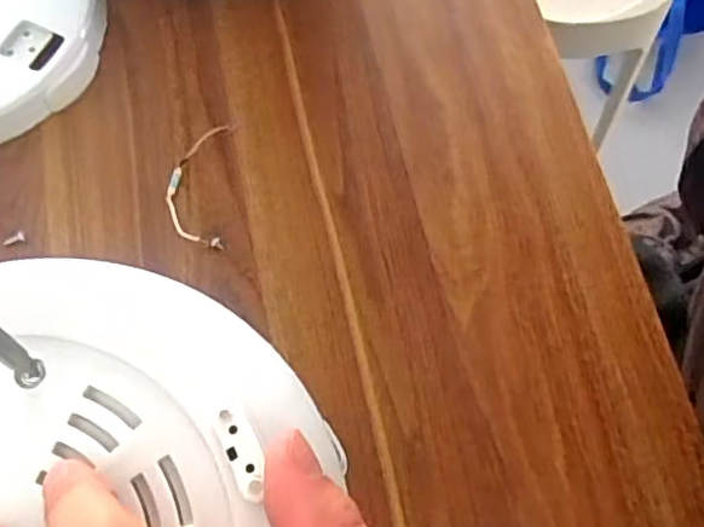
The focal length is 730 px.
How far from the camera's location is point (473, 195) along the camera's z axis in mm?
454

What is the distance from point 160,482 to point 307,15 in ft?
1.222

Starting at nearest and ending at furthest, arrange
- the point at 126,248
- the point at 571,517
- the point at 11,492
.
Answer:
the point at 11,492, the point at 571,517, the point at 126,248

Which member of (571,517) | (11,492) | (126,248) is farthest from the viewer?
(126,248)

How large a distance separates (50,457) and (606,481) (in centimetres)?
29.5

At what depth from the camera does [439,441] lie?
399 millimetres

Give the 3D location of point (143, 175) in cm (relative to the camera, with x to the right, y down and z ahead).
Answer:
(-13.3, -5.6, 46.4)

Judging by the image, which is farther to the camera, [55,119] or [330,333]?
[55,119]

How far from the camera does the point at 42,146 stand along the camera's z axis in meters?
0.463

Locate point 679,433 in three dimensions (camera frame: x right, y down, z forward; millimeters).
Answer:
(182, 95, 404)

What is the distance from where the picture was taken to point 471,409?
0.405 m

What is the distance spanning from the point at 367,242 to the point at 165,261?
0.124 meters

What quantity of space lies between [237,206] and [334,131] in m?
0.081

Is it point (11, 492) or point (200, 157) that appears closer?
point (11, 492)

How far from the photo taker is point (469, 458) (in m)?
0.396

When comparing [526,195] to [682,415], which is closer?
[682,415]

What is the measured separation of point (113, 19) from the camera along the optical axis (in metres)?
0.495

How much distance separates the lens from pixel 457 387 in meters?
0.409

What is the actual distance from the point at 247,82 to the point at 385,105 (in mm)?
93

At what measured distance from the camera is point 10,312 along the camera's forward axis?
9.18 inches

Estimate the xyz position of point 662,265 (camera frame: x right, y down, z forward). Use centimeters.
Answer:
(20.6, 0.1, 48.3)

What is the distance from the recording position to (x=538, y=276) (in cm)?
43.4

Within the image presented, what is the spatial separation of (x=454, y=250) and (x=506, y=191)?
0.052 meters
